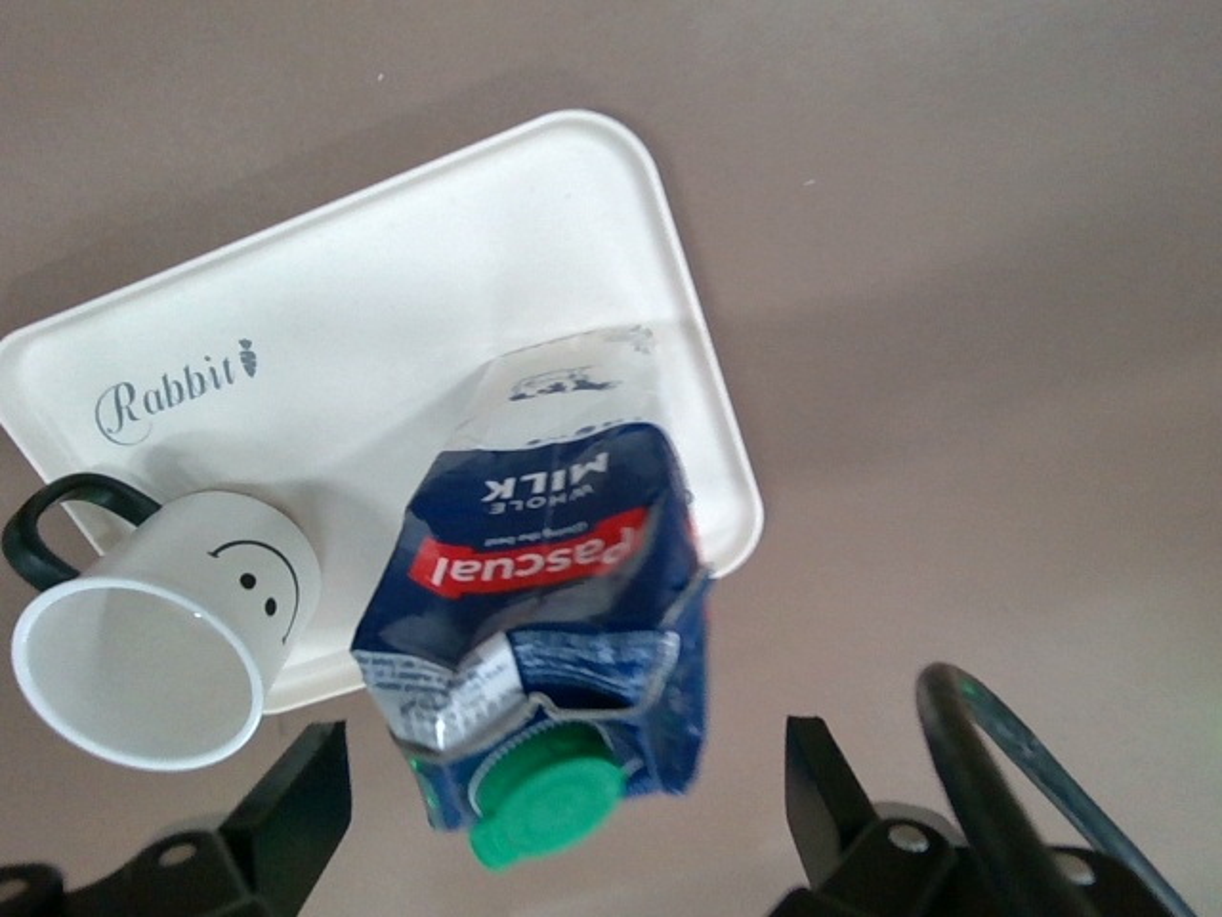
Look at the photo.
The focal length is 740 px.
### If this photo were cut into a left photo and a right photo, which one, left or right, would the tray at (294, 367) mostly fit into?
Left

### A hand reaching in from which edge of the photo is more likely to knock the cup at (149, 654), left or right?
Left

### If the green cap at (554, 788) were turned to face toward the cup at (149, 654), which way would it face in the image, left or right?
Left

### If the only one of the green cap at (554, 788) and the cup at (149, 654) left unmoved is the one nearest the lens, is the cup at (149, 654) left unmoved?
No

